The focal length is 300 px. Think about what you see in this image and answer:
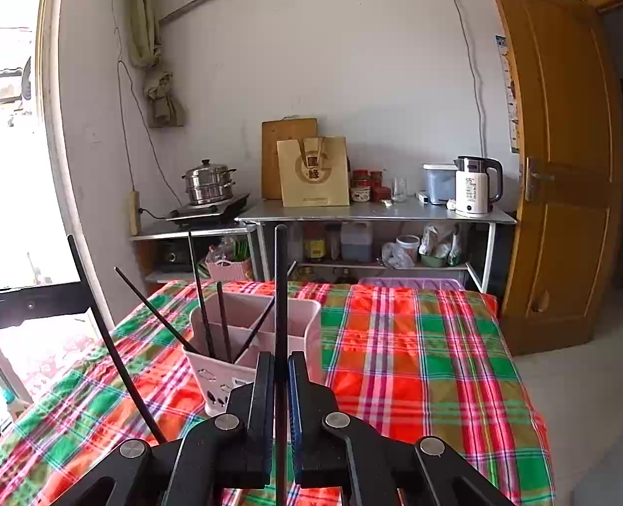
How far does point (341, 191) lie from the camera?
136.6 cm

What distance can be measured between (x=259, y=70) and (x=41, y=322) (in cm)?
256.3

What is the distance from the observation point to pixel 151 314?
0.597 m

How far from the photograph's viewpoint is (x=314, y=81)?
1444mm

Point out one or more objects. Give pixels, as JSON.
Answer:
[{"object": "pink divided utensil caddy", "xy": [256, 346]}]

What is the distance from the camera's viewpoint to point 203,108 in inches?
62.46

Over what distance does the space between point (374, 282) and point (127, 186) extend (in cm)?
138.3

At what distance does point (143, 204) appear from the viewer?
149.4 cm

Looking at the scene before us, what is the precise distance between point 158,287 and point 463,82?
201.3 centimetres

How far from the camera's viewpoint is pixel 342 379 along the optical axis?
39.6 cm

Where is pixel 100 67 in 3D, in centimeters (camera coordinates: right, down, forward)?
(-102.2, -99.8, 106.0)

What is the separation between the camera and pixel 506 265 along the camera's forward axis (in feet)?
3.825

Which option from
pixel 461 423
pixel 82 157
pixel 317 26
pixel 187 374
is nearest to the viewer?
pixel 461 423

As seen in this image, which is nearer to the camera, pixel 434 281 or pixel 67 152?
pixel 67 152

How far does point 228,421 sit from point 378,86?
1650 millimetres

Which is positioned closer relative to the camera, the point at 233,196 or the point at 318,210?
the point at 318,210

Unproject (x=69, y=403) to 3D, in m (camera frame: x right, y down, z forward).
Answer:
(-0.387, 0.236, 0.330)

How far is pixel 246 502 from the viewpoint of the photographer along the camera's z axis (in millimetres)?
226
